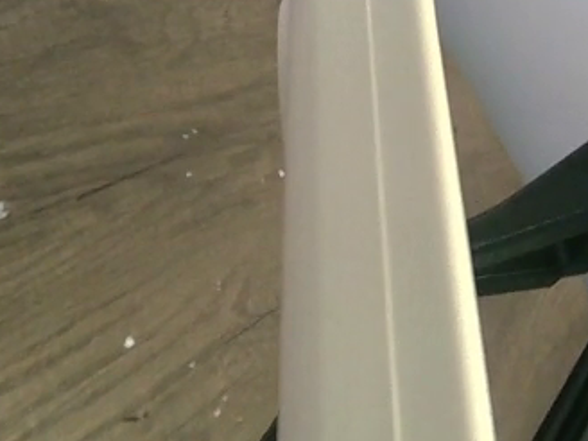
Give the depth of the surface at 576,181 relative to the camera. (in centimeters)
14.7 centimeters.
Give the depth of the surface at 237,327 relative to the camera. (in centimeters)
39.6 centimeters.
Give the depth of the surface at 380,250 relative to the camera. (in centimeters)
6.8 centimeters.
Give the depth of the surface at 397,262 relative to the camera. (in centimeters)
6.7 centimeters.
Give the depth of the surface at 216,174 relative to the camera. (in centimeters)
42.6 centimeters.
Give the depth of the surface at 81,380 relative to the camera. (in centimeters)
33.3 centimeters.
